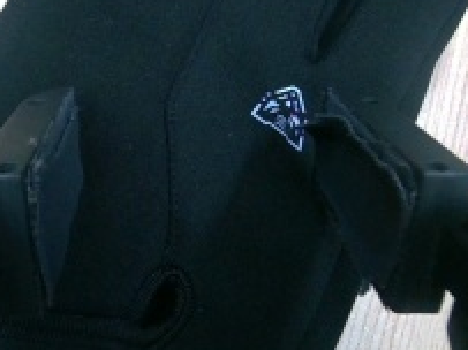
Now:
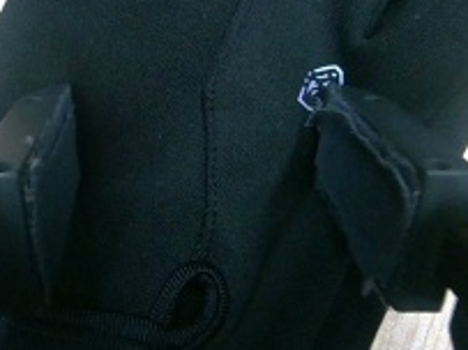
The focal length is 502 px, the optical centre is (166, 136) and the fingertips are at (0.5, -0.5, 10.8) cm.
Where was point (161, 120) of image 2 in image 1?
[131, 132]
